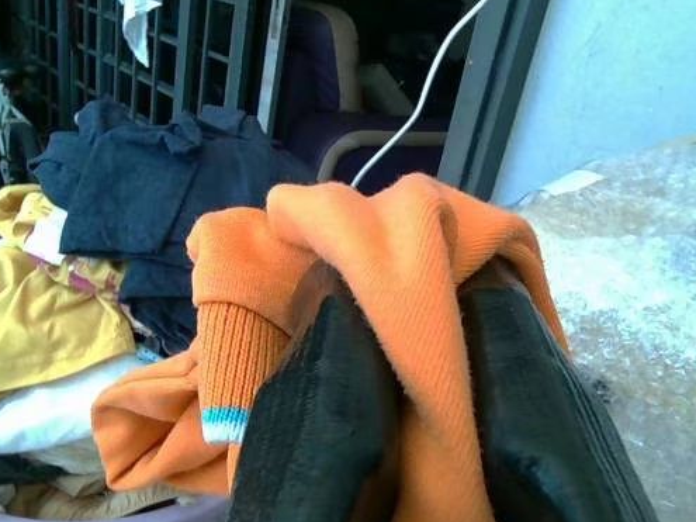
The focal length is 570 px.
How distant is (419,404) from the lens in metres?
0.06

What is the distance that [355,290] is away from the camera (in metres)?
0.07

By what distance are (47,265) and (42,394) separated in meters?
0.09

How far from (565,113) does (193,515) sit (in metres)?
0.73

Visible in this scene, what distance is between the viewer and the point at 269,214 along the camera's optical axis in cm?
10.2

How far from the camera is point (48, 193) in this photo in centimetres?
42.1

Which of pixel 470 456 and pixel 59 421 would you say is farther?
pixel 59 421

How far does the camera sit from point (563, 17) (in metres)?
0.81

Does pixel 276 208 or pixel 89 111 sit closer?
pixel 276 208

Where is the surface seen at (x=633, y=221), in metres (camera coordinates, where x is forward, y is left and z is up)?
(0.293, -0.149, 0.021)

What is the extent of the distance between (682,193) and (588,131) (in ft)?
1.85

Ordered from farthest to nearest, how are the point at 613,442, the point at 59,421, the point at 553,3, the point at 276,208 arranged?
1. the point at 553,3
2. the point at 59,421
3. the point at 276,208
4. the point at 613,442

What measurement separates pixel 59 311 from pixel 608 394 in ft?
1.15

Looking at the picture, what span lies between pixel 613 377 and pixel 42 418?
0.34 m

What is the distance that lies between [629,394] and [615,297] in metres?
0.05

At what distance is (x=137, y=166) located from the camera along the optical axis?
401 mm

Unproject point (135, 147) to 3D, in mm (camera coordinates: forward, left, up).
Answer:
(407, 151, 82)

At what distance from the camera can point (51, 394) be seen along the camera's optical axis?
0.38m

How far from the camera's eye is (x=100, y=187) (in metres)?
0.39

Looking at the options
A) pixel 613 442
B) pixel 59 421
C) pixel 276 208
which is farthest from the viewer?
pixel 59 421

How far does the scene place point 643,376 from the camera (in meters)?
0.27

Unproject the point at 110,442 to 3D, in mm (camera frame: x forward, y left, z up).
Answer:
(129, 52, -40)

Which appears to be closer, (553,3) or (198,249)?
(198,249)
